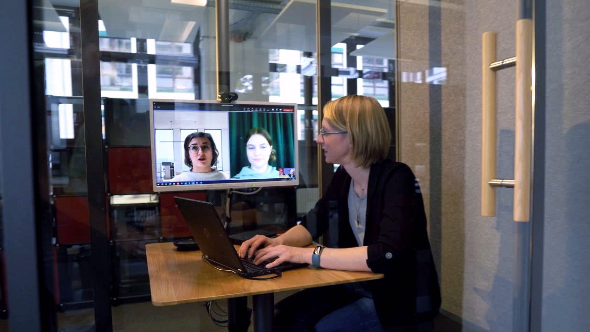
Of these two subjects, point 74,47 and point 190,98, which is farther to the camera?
point 190,98

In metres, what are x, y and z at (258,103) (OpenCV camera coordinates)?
(-0.15, -0.26, 1.73)

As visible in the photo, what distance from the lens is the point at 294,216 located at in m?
2.07

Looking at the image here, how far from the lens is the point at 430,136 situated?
178 cm

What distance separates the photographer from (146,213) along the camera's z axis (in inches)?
83.0

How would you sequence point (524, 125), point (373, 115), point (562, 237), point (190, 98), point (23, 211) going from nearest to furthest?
point (23, 211)
point (524, 125)
point (562, 237)
point (373, 115)
point (190, 98)

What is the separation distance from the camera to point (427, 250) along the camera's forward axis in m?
1.34

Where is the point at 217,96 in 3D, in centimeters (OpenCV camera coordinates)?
(-38, -33, 201)

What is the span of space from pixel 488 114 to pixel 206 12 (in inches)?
61.6

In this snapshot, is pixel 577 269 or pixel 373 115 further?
pixel 373 115

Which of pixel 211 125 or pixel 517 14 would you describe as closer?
pixel 517 14

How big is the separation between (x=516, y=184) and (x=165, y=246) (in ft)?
4.00

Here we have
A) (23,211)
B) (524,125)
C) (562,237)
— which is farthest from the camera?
(562,237)

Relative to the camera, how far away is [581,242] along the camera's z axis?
1.20 m

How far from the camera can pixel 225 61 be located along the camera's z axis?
197 cm

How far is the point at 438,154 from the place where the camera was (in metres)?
1.73

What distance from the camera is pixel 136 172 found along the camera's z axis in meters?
1.97

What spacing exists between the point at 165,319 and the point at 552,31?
199 centimetres

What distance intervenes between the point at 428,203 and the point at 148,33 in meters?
1.57

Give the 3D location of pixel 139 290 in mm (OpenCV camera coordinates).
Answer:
(-727, 580, 1921)

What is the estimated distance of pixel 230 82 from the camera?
6.82ft

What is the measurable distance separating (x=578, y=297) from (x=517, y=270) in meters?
0.31

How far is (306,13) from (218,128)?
0.82 meters
